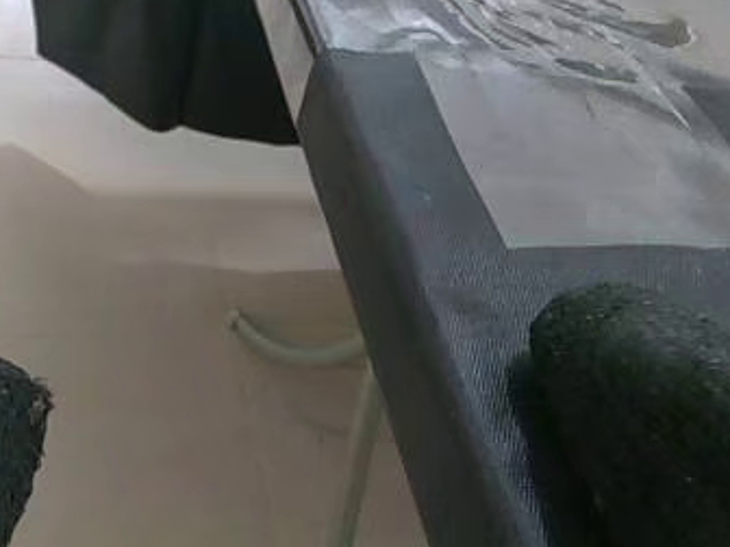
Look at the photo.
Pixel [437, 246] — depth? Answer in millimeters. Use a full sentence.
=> The range from the camera to pixel [437, 246] is 134 mm.
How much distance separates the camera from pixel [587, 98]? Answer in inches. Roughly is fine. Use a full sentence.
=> Pixel [587, 98] lies at roughly 7 in from the camera.
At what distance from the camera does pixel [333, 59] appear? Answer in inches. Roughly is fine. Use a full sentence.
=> The z-distance from the camera to pixel [333, 59] is 7 in.
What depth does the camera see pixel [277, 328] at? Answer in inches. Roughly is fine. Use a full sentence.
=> In this image, the depth of pixel [277, 328] is roughly 39 in.
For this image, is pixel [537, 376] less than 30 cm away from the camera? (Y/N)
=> Y
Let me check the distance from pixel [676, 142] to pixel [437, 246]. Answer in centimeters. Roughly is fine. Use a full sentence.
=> As the crow flies, pixel [676, 142] to pixel [437, 246] is 6 cm.
